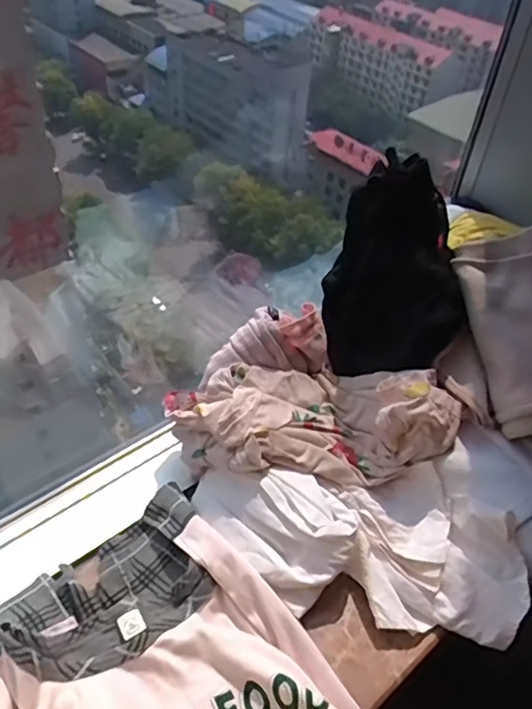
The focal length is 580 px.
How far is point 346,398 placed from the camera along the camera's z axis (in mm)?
683

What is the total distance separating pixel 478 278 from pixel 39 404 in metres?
0.548

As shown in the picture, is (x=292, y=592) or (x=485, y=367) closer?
(x=292, y=592)

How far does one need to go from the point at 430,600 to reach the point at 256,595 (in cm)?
17.6

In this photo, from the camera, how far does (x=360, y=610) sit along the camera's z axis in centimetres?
58.9

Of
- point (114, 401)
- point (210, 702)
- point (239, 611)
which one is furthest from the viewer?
point (114, 401)

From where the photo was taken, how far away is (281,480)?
2.005ft

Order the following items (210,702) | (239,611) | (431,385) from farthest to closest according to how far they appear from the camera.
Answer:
1. (431,385)
2. (239,611)
3. (210,702)

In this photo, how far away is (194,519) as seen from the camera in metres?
0.608

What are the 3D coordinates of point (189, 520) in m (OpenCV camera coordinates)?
(-0.080, 0.173, 0.609)

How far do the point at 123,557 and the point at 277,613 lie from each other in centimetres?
16.8

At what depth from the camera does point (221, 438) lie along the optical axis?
1.978ft

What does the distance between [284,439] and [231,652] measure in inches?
8.15

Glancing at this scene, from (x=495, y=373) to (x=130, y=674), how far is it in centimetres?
47.4

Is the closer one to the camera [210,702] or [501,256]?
[210,702]

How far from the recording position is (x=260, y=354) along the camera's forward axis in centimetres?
66.0

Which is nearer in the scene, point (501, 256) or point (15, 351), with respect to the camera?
point (501, 256)

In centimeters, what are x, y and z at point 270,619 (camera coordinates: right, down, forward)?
(0.4, 25.0, 55.6)

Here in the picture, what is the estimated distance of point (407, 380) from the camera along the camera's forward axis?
0.635m

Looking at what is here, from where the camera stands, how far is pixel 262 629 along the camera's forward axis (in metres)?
0.558

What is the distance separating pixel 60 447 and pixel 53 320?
19.4 centimetres

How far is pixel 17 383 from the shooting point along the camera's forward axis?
0.737 m

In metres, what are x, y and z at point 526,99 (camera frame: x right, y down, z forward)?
(0.337, -0.329, 0.740)
